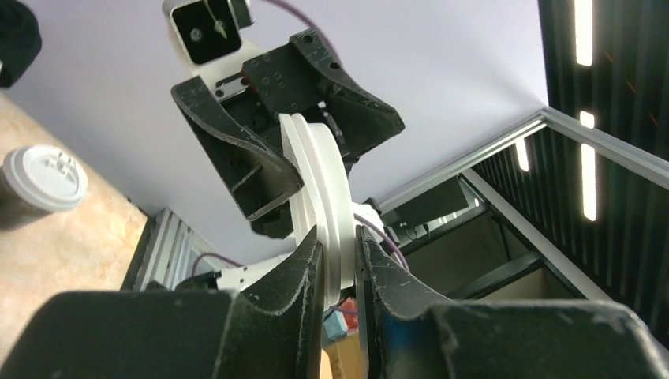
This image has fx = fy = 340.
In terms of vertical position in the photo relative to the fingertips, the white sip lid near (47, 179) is further up.
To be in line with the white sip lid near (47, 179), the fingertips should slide 0.356 m to the left.
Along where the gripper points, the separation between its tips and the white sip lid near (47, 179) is 0.192 m.
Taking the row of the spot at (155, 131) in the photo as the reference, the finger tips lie below it.
